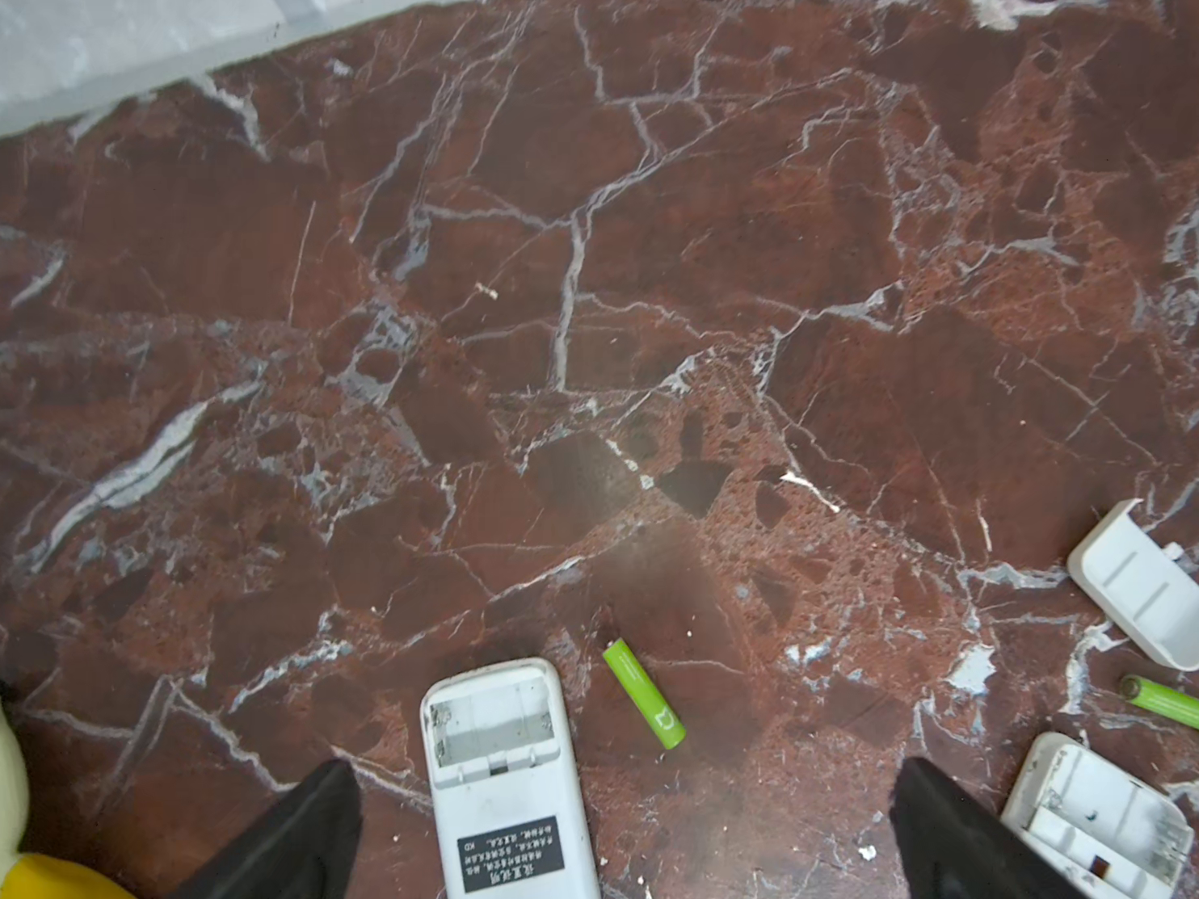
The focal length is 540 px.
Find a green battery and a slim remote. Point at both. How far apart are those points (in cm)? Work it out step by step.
Green battery: at (642, 692), depth ~ 21.5 cm
Slim remote: at (517, 821), depth ~ 20.0 cm
Difference across the image ~ 6.1 cm
Depth difference = 21.5 - 20.0 = 1.5 cm
Straight-line distance = sqrt(difference across the image**2 + depth difference**2) = sqrt(6.1**2 + 1.5**2) = 6.3 cm
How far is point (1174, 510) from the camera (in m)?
0.23
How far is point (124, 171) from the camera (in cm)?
27.5
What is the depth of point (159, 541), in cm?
24.2
